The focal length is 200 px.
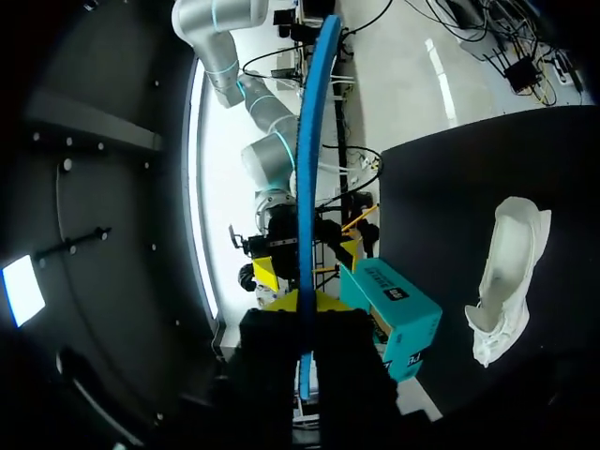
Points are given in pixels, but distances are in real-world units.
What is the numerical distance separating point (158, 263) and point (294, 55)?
441.2 cm

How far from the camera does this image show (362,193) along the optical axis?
2.51 meters

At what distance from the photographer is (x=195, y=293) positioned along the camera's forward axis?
2813 millimetres

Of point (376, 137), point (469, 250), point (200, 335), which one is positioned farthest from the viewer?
point (200, 335)

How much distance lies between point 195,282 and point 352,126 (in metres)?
3.56

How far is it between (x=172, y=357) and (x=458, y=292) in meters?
3.89

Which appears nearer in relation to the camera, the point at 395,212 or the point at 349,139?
the point at 395,212

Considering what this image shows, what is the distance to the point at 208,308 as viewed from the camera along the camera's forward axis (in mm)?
2837

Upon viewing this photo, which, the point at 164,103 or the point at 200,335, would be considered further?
the point at 200,335

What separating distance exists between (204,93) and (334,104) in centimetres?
233.4

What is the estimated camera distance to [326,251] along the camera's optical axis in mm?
3258

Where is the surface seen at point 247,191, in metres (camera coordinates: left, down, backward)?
(0.931, -0.424, -3.009)

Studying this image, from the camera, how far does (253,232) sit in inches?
122.97

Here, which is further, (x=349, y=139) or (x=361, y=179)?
(x=349, y=139)

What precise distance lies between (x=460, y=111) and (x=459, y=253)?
3.658 feet

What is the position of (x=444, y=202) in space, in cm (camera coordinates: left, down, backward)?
(-31.4, -3.8, -36.9)

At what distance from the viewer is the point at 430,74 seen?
3.165ft

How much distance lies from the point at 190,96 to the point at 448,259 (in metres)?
3.58

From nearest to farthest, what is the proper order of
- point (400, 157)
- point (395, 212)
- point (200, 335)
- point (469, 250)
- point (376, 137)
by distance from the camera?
point (469, 250)
point (400, 157)
point (395, 212)
point (376, 137)
point (200, 335)

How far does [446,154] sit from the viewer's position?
341 mm

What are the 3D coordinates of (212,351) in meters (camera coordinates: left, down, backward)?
(1.745, 2.450, -2.726)

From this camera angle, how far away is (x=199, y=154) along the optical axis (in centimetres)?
281.3

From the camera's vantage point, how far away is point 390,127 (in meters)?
1.75
